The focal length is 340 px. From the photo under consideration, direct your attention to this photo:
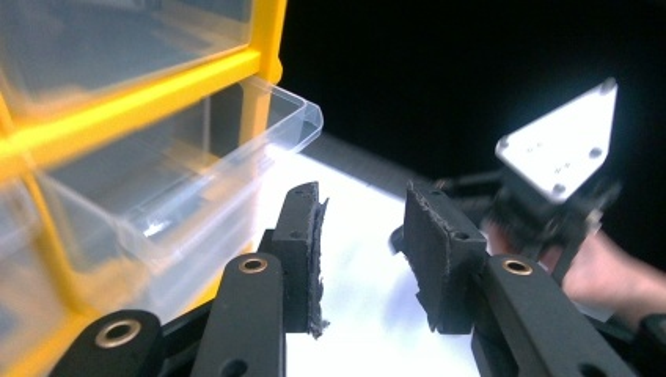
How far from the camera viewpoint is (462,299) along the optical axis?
0.078 metres

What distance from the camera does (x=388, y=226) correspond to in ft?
1.386

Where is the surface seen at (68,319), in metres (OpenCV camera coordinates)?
(-0.117, 0.058, 0.150)

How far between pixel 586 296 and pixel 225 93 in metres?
0.324

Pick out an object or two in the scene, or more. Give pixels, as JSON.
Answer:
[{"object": "pulled-out clear drawer", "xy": [195, 179]}]

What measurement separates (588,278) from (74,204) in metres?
0.346

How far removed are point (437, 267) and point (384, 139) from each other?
0.524 m

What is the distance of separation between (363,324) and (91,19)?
297 mm

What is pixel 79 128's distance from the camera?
0.110 meters

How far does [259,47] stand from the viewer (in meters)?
0.189

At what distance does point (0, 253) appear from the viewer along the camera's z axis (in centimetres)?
9.9

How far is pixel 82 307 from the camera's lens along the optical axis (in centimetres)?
15.1

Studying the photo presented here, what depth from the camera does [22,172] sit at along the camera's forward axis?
9.9cm

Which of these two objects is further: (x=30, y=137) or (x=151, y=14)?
(x=151, y=14)

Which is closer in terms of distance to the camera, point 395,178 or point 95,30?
point 95,30

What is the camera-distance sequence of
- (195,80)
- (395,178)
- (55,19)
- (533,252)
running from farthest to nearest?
(395,178) > (533,252) > (195,80) > (55,19)

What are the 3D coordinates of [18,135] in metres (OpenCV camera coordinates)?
(-0.090, -0.015, 0.097)

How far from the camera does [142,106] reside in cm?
12.9
